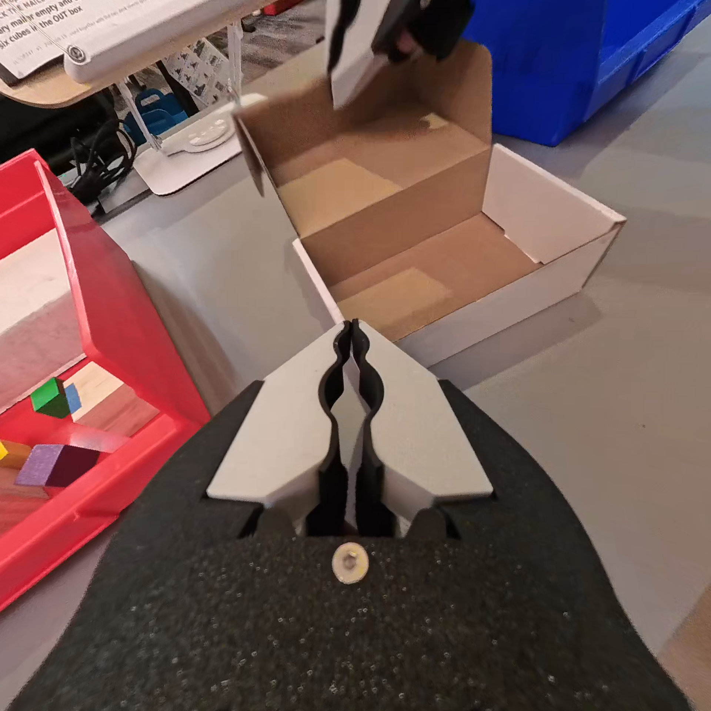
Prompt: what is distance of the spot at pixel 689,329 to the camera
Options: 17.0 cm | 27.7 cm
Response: 17.0 cm

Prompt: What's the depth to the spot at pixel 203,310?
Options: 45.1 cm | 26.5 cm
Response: 26.5 cm

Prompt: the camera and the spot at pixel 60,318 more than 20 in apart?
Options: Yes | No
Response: No

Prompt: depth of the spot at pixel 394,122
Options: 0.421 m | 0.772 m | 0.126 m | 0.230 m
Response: 0.230 m

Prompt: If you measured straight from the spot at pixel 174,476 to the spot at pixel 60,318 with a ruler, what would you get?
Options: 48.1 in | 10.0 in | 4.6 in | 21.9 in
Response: 10.0 in

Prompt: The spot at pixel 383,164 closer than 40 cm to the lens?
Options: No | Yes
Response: Yes

